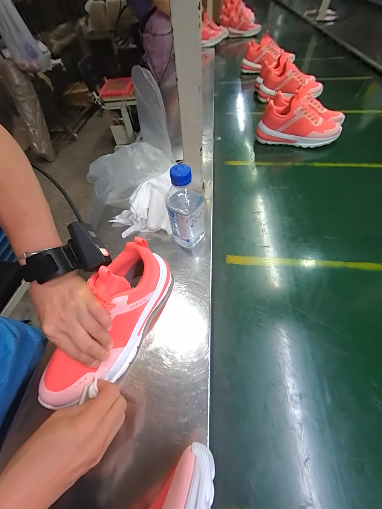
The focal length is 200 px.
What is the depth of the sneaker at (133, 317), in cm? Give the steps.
Edge pixels: (146, 241), (49, 409)
Actual size across the view ~ 27.5 cm
Apparent size = sqrt((146 - 49)**2 + (409 - 241)**2) = 194 px
Depth = focal length * actual size / apparent size = 200 * 27.5 / 194 = 28.4 cm
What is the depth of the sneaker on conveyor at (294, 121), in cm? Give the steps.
Edge pixels: (259, 121), (342, 129)
Actual size across the view ~ 26.1 cm
Apparent size = sqrt((342 - 259)**2 + (129 - 121)**2) = 83 px
Depth = focal length * actual size / apparent size = 200 * 26.1 / 83 = 62.9 cm
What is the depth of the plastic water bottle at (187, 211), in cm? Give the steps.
Edge pixels: (184, 163), (185, 248)
Actual size across the view ~ 15.2 cm
Apparent size = sqrt((185 - 184)**2 + (248 - 163)**2) = 85 px
Depth = focal length * actual size / apparent size = 200 * 15.2 / 85 = 35.8 cm
